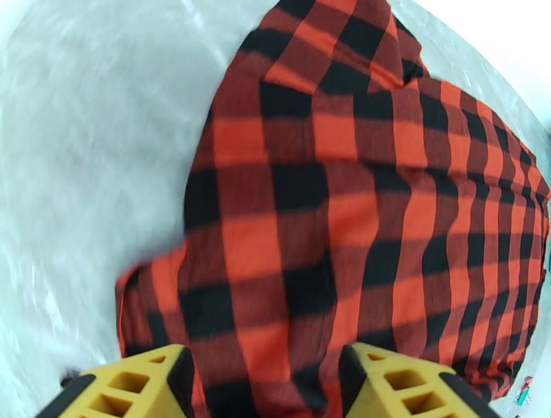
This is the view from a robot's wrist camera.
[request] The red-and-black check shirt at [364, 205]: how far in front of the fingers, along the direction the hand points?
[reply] That'd be 13.8 cm.
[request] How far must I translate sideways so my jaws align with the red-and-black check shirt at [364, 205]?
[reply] I'd say 7.4 cm right.
